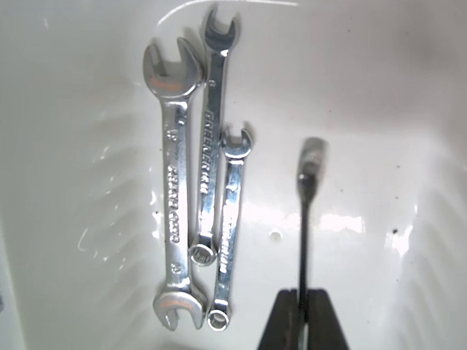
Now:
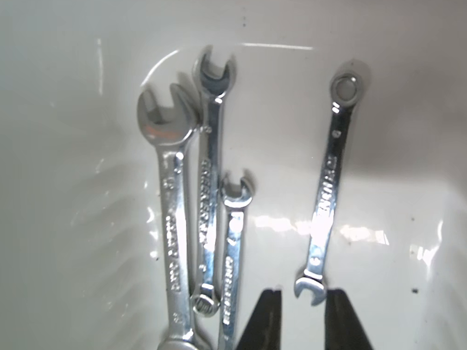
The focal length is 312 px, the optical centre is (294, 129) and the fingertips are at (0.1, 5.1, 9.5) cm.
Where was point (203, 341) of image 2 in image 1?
[199, 291]
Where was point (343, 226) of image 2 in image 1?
[336, 175]
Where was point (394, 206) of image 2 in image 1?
[382, 155]
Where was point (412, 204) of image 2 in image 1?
[398, 153]
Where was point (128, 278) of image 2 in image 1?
[127, 230]
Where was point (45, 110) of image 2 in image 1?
[63, 50]
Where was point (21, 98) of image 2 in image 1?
[44, 34]
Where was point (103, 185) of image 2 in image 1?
[108, 136]
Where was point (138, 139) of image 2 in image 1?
[143, 91]
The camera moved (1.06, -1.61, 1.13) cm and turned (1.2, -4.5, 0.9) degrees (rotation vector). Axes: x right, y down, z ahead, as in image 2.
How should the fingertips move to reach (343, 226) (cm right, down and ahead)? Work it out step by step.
Same point in image 1: (336, 175)
Lens distortion: small, but non-square pixels can throw off triangulation
Depth: about 13.4 cm
Right of the camera: about 2.1 cm
Down from the camera: about 3.9 cm
From the fingertips = (right, down, depth) - fingertips = (2.1, 3.9, 13.4) - (0.1, 5.1, 9.5) = (2.0, -1.2, 3.9) cm
Between the fingers? no
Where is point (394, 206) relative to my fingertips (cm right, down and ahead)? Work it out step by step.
Same point in image 1: (382, 155)
Lens distortion: small
Corrected for the turn = (382, 155) rotated by (-1.2, 4.5, -0.9) degrees = (410, 161)
Disparity in y = 161 - 206 = -45 px
Pixels from centre = 161 - 129 = 32 px
Depth = (focal length * move down - pixels from centre * move ahead) / disparity = (312 * (-1.61) - 32 * 1.13) / (-45) = (-502.32 - 36.16) / (-45) = -538.48 / (-45) = 12.0 cm
Right of the camera: about 3.8 cm
Down from the camera: about 2.7 cm
From the fingertips = (right, down, depth) - fingertips = (3.8, 2.7, 12.0) - (0.1, 5.1, 9.5) = (3.7, -2.4, 2.5) cm
Between the fingers? no
